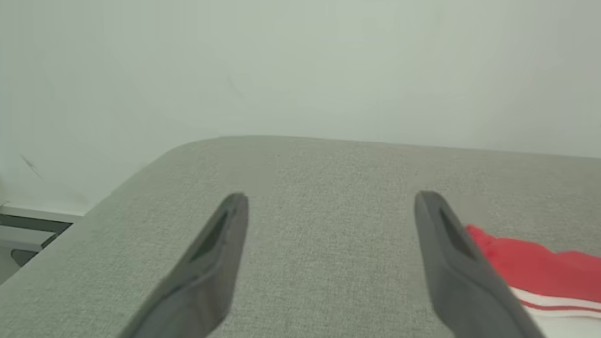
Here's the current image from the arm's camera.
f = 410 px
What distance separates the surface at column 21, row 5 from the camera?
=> 71.8 centimetres.
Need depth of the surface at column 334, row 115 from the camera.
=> 67.9 centimetres.
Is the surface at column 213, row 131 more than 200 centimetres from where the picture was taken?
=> Nope.
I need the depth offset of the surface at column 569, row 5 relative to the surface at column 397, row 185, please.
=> 15.4 centimetres.
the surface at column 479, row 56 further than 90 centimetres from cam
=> Nope.
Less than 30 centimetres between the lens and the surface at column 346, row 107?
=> Nope.
